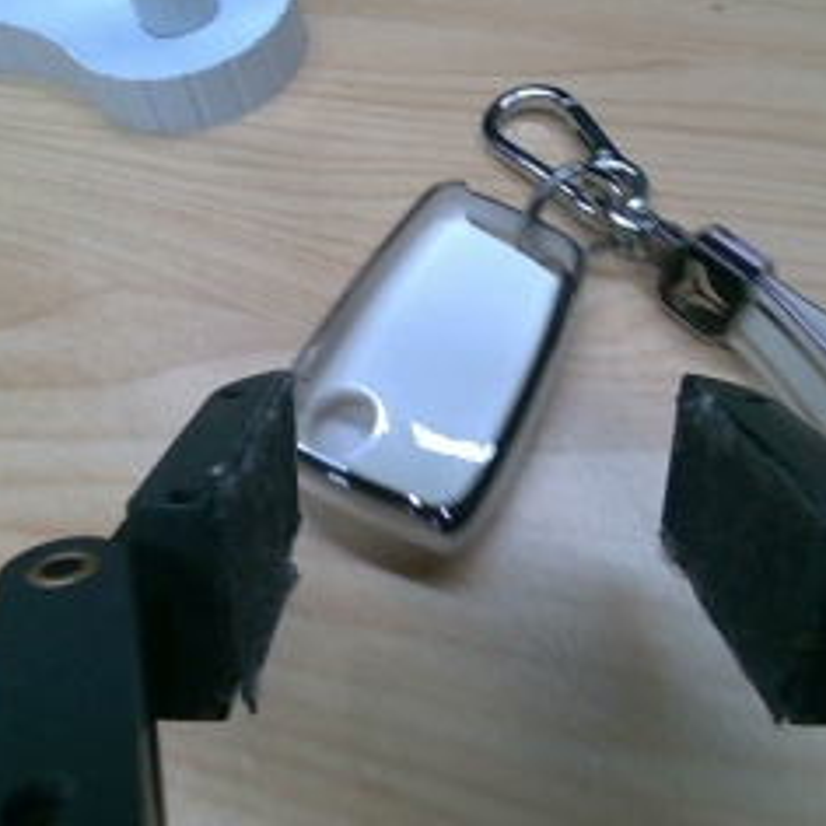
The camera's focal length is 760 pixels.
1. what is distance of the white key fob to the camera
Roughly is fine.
5 inches
